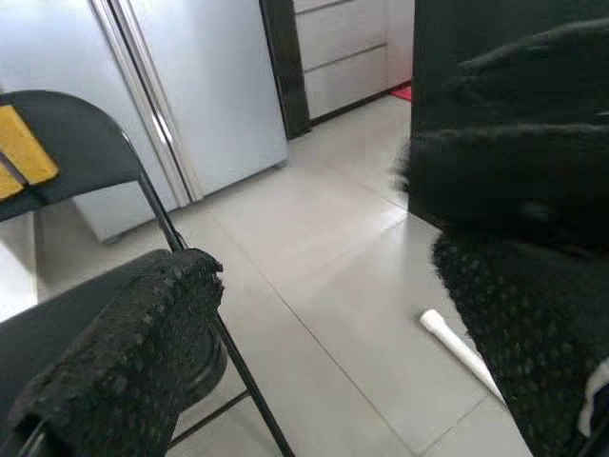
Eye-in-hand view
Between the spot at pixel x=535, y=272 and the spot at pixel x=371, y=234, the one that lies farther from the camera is the spot at pixel x=371, y=234.
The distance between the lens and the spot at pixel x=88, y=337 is 6.3 cm.
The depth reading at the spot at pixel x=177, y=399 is 7.6 cm.
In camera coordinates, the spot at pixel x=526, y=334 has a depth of 6.6 cm.
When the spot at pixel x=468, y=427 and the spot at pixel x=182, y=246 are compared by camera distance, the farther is the spot at pixel x=468, y=427.
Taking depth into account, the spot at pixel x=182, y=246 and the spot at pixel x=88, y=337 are 57.9 cm apart.
